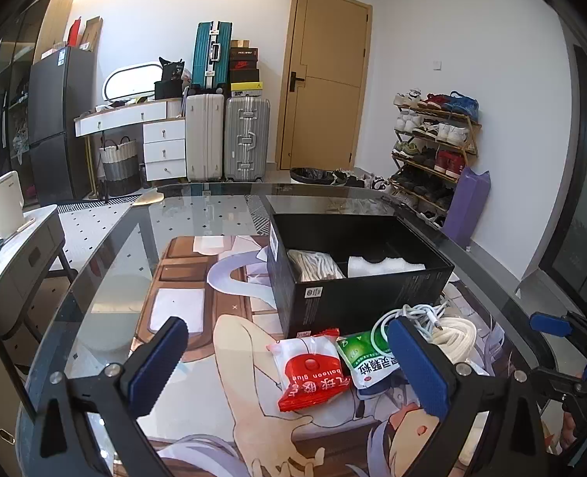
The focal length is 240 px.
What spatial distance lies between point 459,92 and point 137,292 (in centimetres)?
199.0

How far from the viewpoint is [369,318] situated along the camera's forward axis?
205 mm

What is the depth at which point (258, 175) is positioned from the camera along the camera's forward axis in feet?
6.112

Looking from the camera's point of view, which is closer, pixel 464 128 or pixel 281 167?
pixel 464 128

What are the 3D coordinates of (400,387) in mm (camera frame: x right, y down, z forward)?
(92, 126, 160)

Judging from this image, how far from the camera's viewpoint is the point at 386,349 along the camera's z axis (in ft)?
0.564

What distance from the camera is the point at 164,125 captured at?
1.446m

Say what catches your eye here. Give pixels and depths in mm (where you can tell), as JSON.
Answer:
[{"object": "red packet", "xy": [312, 373], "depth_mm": 150}, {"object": "green packet", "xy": [367, 366], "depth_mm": 158}, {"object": "white soft roll", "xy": [385, 265], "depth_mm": 242}, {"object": "black box", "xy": [367, 294], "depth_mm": 184}, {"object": "printed mat", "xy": [196, 302], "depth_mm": 225}, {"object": "glass table", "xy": [107, 259]}]

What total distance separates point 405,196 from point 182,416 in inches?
75.97

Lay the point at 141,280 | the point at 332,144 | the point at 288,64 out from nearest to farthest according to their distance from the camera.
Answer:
the point at 141,280 → the point at 288,64 → the point at 332,144

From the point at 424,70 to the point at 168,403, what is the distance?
2.290m

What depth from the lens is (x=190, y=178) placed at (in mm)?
1715

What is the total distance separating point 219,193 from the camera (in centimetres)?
51.2

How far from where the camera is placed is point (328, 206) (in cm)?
51.2

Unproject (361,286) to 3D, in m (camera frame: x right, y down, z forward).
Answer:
(0.053, 0.037, 0.178)

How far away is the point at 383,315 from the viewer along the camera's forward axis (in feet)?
0.660

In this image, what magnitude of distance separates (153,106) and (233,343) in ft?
6.010

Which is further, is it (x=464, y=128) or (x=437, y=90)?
(x=437, y=90)
